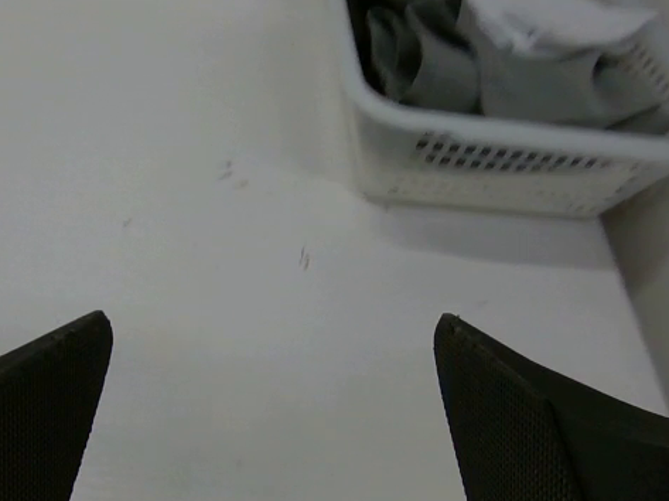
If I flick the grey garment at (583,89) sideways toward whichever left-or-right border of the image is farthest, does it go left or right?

left

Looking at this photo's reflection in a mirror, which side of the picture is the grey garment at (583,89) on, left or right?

left

